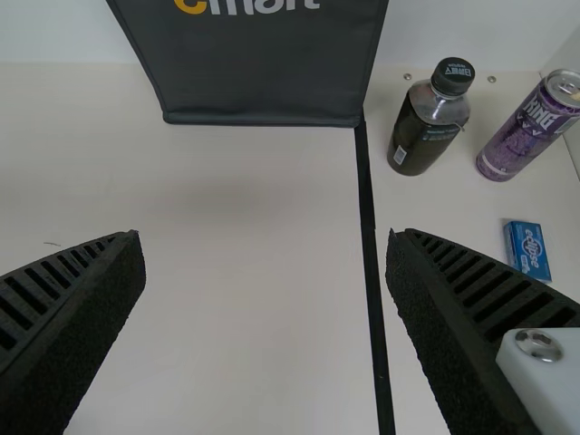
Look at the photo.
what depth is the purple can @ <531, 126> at Roughly 40.7 cm.
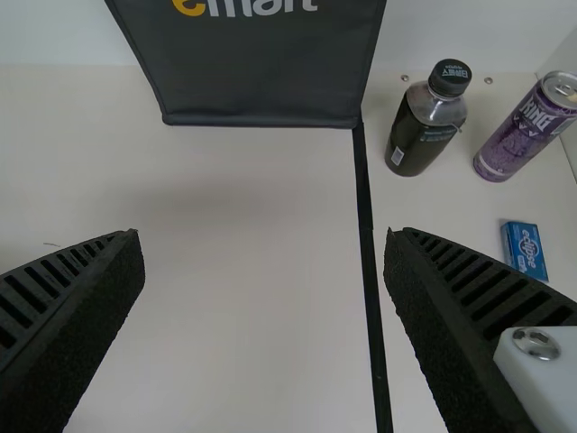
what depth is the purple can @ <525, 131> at Roughly 41.5 cm.
